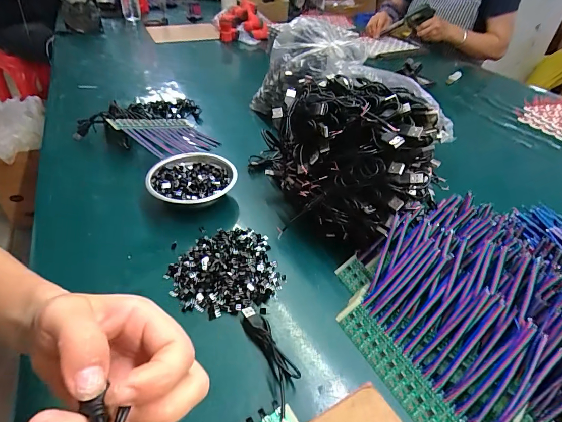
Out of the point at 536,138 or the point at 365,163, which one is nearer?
the point at 365,163

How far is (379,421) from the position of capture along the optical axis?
278 mm

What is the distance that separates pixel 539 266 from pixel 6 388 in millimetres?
1384

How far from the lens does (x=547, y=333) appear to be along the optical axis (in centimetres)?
27.0

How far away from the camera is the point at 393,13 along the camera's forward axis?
1.400 m

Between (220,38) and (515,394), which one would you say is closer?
(515,394)

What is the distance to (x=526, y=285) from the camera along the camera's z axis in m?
0.290

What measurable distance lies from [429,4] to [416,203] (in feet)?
3.423

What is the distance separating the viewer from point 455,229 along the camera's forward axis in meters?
0.351

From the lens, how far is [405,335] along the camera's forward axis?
13.09 inches

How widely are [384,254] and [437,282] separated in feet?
0.223

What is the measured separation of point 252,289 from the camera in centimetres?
38.8

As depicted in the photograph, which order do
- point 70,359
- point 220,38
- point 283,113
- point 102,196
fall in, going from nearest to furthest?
point 70,359
point 283,113
point 102,196
point 220,38

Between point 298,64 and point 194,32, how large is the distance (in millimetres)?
847

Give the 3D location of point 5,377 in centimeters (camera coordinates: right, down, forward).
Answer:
(-84.1, 51.0, 103.9)

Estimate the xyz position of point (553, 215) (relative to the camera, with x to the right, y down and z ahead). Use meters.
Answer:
(0.313, 0.006, 0.391)

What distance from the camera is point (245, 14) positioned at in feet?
4.251

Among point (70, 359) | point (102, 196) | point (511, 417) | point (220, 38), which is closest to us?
point (70, 359)

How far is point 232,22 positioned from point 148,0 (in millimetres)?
962

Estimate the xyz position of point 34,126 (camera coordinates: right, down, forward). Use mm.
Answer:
(-1066, -365, 1467)

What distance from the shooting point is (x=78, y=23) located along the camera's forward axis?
1.362 m

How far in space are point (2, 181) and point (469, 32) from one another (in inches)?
74.98

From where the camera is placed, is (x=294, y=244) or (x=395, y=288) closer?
(x=395, y=288)
